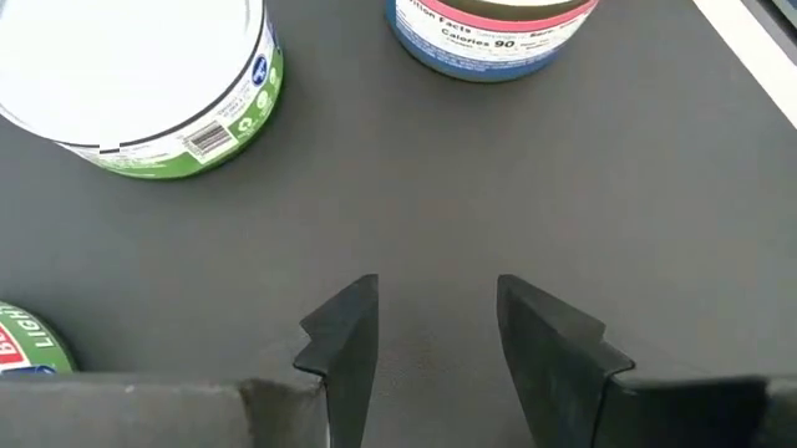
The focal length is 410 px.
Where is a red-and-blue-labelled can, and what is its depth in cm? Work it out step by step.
Pixel: (480, 49)
Endpoints: (400, 41), (567, 41)
Size in the image = 567 - 400 = 167 px
Physical size ≈ 6.0 cm
Distance from the camera = focal length × physical size / size in the image = 410 × 6.0 / 167 = 14.7 cm
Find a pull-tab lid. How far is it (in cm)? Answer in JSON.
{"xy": [117, 66], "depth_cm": 11.8}
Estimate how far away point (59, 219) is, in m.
0.140
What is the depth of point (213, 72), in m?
0.118
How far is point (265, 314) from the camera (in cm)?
13.5
